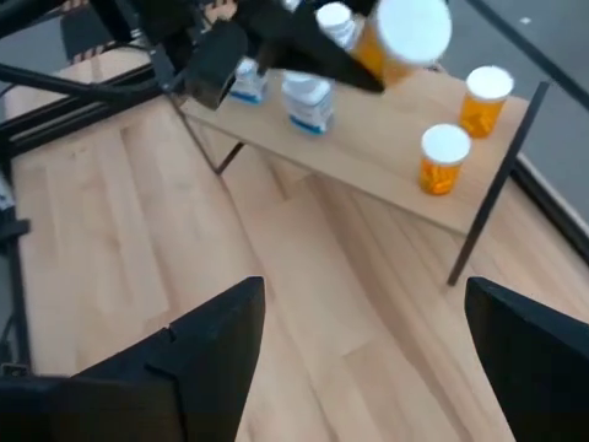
Query: If x-coordinates increased from the right edge toward the left edge, would the white bottle at x=306, y=90 have a lower x-coordinate than the white cap at x=412, y=20?
Result: no
Query: If the white cap at x=412, y=20 and the white bottle at x=306, y=90 are sorted by x with reverse=False, which ends up last, the white cap at x=412, y=20 or the white bottle at x=306, y=90?
Result: the white cap
